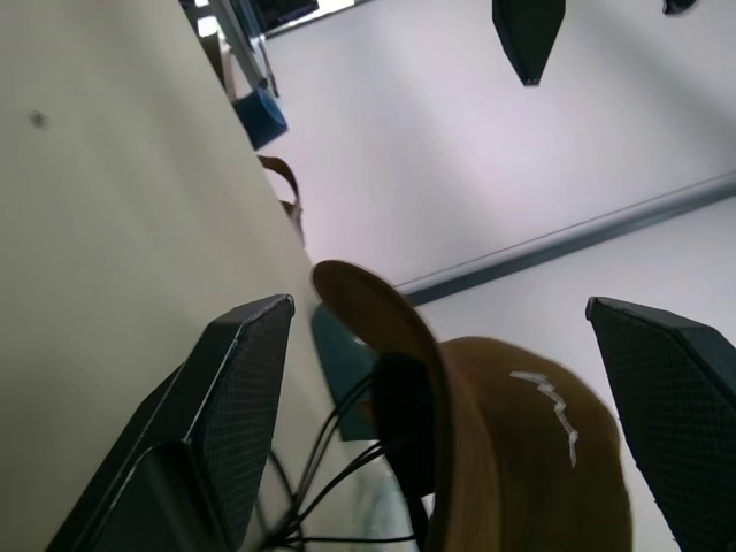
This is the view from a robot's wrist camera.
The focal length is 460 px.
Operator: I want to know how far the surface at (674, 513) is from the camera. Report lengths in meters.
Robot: About 0.073 meters
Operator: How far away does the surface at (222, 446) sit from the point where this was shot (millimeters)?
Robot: About 66 millimeters
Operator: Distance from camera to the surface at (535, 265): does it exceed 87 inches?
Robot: Nope
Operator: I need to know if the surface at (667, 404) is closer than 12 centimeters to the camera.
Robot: Yep
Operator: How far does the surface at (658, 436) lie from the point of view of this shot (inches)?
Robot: About 3.0 inches
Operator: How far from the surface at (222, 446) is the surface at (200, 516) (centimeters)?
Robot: About 0.9 centimeters
